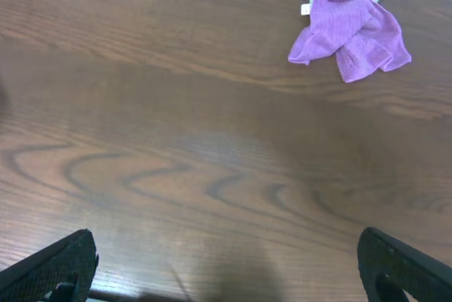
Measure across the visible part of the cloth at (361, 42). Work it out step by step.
Actual size ≈ 21.5 cm
Edges: (311, 24), (410, 60)
Size in pixels = √((410 - 311)² + (60 - 24)²) = 105 px
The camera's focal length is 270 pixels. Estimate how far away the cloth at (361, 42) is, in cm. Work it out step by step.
Depth = focal length × actual size / size in pixels = 270 × 21.5 / 105 = 55.3 cm
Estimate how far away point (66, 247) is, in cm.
7.7
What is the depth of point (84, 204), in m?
0.415
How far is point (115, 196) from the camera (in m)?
0.422
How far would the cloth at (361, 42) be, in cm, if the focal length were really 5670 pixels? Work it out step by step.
Depth = focal length × actual size / size in pixels = 5670 × 21.5 / 105 = 1161.0 cm
